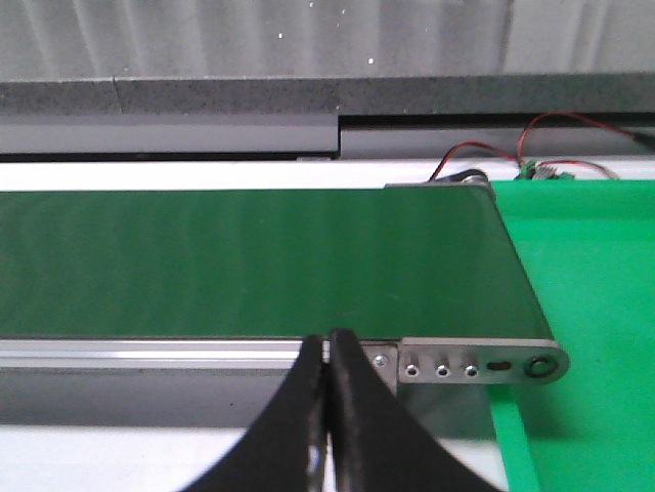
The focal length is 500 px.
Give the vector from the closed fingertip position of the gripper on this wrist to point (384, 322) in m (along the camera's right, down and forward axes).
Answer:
(0.028, 0.013, 0.142)

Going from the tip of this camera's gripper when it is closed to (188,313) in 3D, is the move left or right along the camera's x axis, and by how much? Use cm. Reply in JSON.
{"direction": "left", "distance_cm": 7.5}

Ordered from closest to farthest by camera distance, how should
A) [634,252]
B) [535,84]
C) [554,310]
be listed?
[554,310], [634,252], [535,84]

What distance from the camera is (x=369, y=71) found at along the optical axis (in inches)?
20.09

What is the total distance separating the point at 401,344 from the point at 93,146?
467mm

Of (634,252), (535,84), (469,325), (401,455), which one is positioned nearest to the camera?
(401,455)

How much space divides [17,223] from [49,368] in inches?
5.09

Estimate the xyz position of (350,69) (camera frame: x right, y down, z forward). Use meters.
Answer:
(0.027, -0.169, 0.518)

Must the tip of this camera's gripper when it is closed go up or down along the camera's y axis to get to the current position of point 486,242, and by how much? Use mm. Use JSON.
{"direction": "up", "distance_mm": 27}

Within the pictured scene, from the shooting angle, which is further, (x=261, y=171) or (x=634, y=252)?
(x=261, y=171)

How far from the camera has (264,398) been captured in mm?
305

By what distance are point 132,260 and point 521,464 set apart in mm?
239

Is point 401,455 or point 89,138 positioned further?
point 89,138

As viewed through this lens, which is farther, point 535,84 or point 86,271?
point 535,84

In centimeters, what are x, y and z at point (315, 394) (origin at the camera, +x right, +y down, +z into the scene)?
(-0.1, 2.7, 8.5)

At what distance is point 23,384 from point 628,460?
1.143ft

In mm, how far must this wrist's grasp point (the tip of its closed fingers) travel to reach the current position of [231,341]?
148

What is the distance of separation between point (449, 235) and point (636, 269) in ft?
0.57

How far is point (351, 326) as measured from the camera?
0.846ft

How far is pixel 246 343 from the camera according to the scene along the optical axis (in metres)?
0.25

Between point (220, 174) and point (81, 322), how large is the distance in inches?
11.67

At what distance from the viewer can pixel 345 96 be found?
506 millimetres

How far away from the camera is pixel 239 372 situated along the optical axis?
0.26 metres

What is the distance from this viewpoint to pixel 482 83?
491 millimetres

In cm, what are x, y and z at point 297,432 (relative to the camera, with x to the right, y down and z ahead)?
(-0.4, 2.9, 7.4)

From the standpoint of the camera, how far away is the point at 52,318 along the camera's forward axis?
0.888 ft

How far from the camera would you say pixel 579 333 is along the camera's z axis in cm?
33.5
